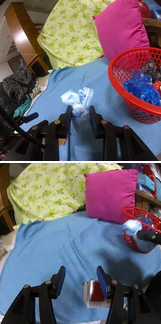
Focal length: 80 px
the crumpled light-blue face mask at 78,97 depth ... 119mm
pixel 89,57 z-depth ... 892mm
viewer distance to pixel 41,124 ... 142mm
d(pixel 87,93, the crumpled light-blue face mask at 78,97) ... 16mm
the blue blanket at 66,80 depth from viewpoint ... 646mm
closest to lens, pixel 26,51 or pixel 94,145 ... pixel 94,145
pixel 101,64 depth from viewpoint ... 573mm
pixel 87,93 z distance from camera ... 121mm
